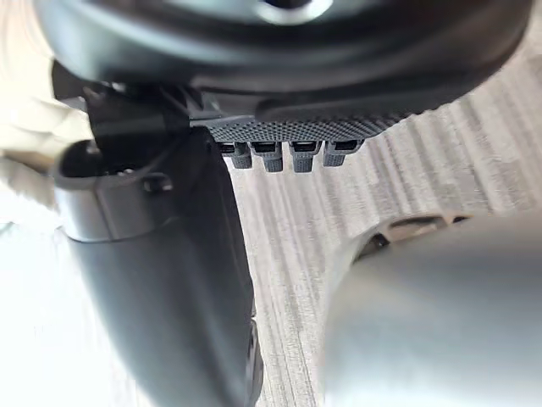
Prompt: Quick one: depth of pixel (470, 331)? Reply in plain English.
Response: Close to 8.3 cm.

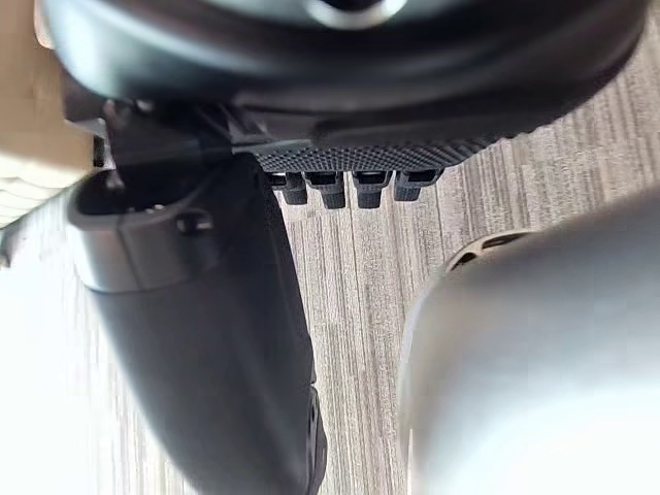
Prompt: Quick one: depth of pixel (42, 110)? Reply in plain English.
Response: Close to 110.2 cm.

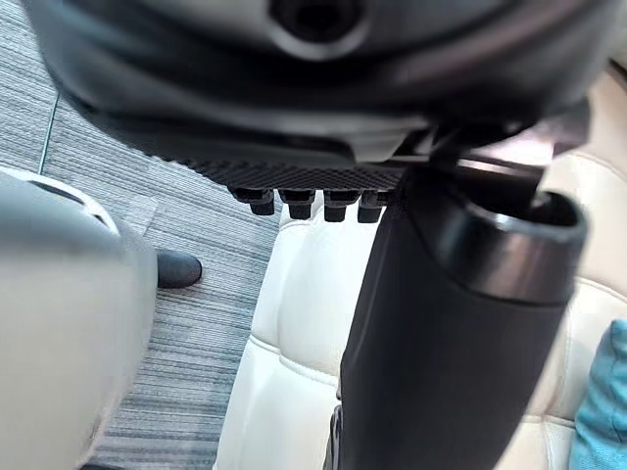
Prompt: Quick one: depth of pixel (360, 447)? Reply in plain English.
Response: Close to 6.5 cm.

